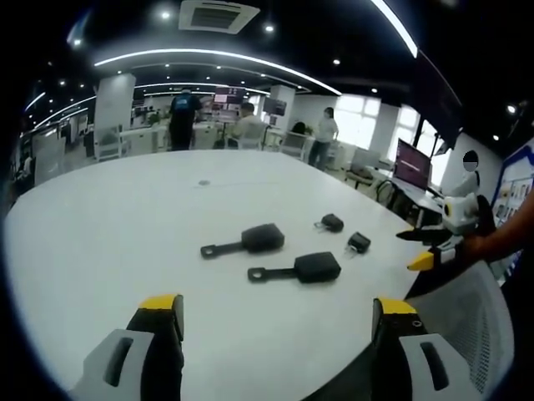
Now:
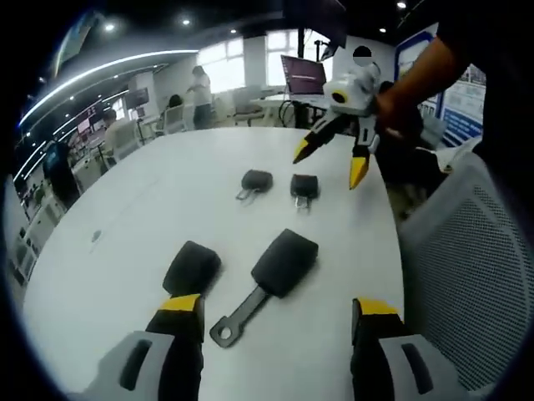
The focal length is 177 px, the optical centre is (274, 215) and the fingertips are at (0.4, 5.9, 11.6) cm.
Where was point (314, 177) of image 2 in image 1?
[369, 241]
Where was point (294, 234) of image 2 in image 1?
[332, 257]
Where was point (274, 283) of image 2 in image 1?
[303, 272]
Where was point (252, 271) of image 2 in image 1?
[296, 258]
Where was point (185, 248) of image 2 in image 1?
[268, 225]
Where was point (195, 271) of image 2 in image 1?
[267, 237]
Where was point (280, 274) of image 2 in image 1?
[310, 270]
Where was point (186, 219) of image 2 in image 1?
[275, 214]
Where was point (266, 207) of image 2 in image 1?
[328, 239]
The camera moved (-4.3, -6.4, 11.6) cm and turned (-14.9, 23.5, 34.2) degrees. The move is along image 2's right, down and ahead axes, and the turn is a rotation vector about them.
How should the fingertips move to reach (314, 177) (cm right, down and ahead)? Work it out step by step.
Match in image 1: (369, 241)
Lens distortion: too large to triangulate
Depth: about 32.1 cm
Right of the camera: about 7.4 cm
Down from the camera: about -7.1 cm
Offset = (right, down, depth) - fingertips = (7.4, -7.1, 32.1) - (0.4, 5.9, 11.6) = (7.0, -13.0, 20.5) cm
Between the fingers? no
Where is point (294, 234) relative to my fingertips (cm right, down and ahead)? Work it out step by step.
Match in image 1: (332, 257)
Lens distortion: small
Without the rotation = (332, 257) rotated by (14.9, -23.5, -34.2) degrees = (260, 195)
Parallax in y = 195 - 234 = -39 px
Pixels from centre = 195 - 215 = -20 px
Depth = (focal length * move down - pixels from centre * move ahead) / parallax = (177 * (-6.4) - (-20) * 11.6) / (-39) = (-1132.8 - (-232)) / (-39) = -900.8 / (-39) = 23.1 cm
Right of the camera = (x - centre x) * depth / focal length = (294 - 274) * 23.1 / 177 = 2.6 cm
Down from the camera = (y - centre y) * depth / focal length = (234 - 215) * 23.1 / 177 = 2.5 cm
Offset = (right, down, depth) - fingertips = (2.6, 2.5, 23.1) - (0.4, 5.9, 11.6) = (2.2, -3.4, 11.5) cm
Between the fingers? no
